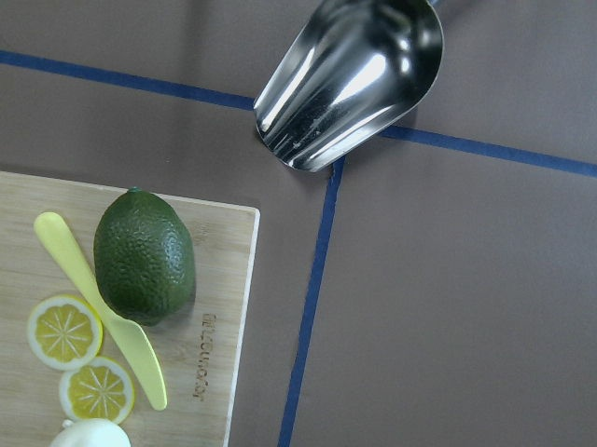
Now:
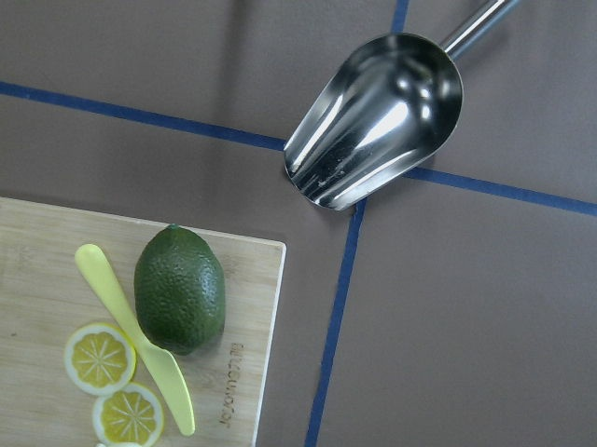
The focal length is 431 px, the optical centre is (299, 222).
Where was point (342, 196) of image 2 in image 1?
[317, 157]
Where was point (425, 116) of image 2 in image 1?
[405, 70]
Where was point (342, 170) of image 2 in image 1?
[317, 130]
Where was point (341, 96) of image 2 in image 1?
[314, 48]
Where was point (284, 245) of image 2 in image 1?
[257, 210]
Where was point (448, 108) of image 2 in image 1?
[428, 58]
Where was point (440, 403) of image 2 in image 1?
[423, 373]
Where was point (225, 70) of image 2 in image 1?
[190, 24]
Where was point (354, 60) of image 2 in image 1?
[325, 9]
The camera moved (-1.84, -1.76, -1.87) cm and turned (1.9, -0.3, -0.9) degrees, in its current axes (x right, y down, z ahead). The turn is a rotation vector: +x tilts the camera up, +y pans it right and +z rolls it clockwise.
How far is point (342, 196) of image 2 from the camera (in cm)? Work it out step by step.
Match in image 1: (317, 157)
Lens distortion: small
Without the rotation = (317, 157) rotated by (-1.9, 0.3, 0.9) degrees = (320, 172)
Parallax in y = 172 - 196 = -24 px
Pixels from centre = 172 - 222 = -50 px
Depth = (focal length × move down - pixels from centre × move ahead) / parallax = (431 × (-1.76) - (-50) × (-1.87)) / (-24) = (-758.56 - 93.5) / (-24) = -852.06 / (-24) = 35.5 cm
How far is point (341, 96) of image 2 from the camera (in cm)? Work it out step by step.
Match in image 1: (314, 48)
Lens distortion: small
Without the rotation = (314, 48) rotated by (-1.9, 0.3, 0.9) degrees = (319, 65)
Parallax in y = 65 - 96 = -31 px
Pixels from centre = 65 - 222 = -157 px
Depth = (focal length × move down - pixels from centre × move ahead) / parallax = (431 × (-1.76) - (-157) × (-1.87)) / (-31) = (-758.56 - 293.59) / (-31) = -1052.15 / (-31) = 33.9 cm
